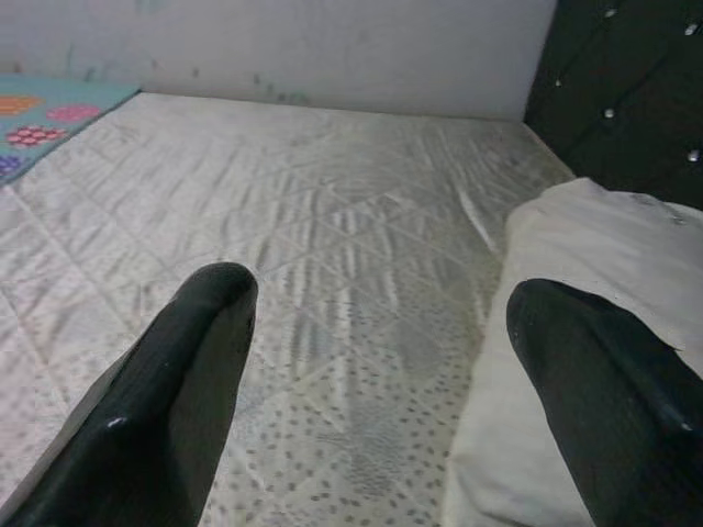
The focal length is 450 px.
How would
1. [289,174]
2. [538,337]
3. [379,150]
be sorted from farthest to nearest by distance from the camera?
1. [379,150]
2. [289,174]
3. [538,337]

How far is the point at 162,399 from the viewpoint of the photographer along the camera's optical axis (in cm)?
6.0

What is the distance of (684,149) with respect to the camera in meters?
0.799

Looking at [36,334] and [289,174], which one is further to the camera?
[289,174]

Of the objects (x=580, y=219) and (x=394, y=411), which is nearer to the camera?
(x=394, y=411)

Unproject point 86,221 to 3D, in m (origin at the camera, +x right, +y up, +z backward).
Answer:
(-0.470, 0.073, -0.769)

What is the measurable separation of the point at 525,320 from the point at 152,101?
4.692ft

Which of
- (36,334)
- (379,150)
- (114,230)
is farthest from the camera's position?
(379,150)

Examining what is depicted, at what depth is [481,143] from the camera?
4.063ft

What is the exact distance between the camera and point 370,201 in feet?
3.018

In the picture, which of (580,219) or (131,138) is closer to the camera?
(580,219)

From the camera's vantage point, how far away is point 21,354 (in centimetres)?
53.3

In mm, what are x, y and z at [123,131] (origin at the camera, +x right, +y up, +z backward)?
(-576, 326, -1093)

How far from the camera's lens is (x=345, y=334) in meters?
0.608

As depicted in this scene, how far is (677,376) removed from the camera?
0.211 feet

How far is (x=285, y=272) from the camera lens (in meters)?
0.703

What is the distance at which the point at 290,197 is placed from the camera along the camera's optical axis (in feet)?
2.963

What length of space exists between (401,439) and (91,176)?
2.654 feet

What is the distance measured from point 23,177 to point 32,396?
0.588 metres

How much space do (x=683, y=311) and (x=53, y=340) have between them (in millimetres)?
721

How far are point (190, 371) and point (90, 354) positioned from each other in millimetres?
570

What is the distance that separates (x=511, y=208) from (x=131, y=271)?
2.435 feet

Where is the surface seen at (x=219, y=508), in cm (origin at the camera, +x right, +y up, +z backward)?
(-12.8, -22.9, -41.1)
